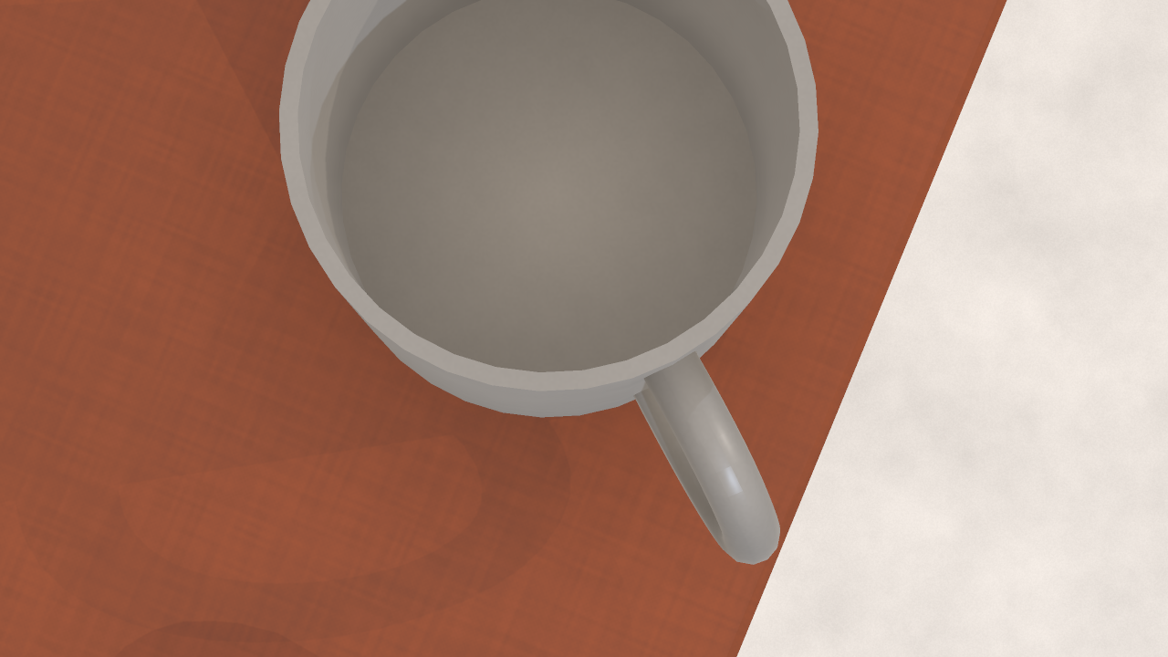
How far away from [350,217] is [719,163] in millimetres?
72

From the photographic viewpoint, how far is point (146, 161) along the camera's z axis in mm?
530

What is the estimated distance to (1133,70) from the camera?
1264 millimetres

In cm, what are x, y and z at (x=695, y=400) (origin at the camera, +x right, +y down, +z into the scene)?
(1.8, 1.2, 44.4)

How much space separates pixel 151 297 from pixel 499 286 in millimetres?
68

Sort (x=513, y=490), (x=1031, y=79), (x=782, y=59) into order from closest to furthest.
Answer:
1. (x=782, y=59)
2. (x=513, y=490)
3. (x=1031, y=79)

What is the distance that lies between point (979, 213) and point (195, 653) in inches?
30.99

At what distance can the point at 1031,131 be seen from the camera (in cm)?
126.1

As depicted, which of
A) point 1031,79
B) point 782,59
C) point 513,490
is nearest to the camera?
point 782,59

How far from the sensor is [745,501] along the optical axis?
1.470 ft

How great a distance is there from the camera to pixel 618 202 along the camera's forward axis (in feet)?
1.73

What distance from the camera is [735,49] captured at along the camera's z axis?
1.618ft

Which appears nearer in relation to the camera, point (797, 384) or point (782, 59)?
point (782, 59)

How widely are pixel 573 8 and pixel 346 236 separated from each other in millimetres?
63

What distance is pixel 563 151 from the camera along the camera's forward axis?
0.53 metres

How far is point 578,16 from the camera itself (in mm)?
529

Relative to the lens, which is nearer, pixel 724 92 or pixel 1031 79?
pixel 724 92

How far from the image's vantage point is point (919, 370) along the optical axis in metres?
1.25

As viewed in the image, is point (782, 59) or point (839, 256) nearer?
point (782, 59)

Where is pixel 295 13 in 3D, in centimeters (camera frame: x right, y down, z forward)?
(-5.7, -6.2, 53.3)

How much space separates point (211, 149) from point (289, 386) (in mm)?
49

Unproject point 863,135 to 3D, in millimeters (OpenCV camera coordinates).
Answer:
(55, -38, 532)
